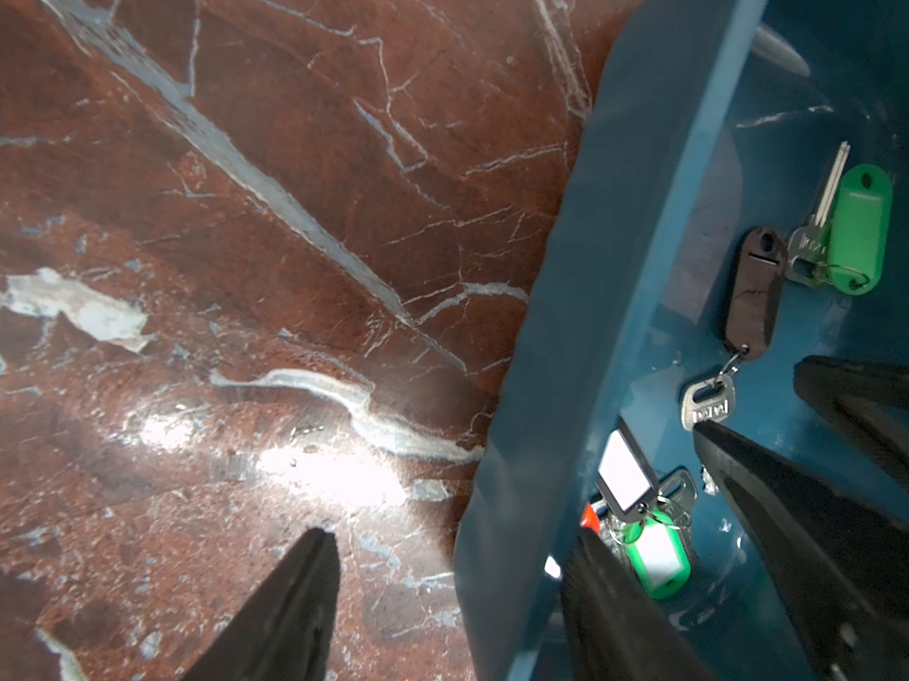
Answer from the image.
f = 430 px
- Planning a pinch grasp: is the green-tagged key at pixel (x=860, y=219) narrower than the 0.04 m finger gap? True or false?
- True.
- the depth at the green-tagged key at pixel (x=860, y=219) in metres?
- 0.166 m.
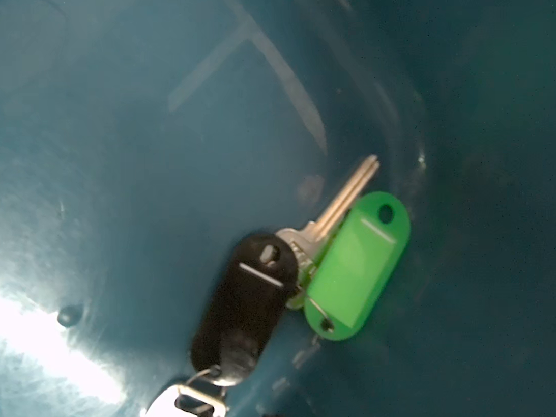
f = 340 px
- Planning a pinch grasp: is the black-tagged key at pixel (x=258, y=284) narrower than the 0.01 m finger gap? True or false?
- False.
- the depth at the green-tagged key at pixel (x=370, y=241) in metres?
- 0.111 m.
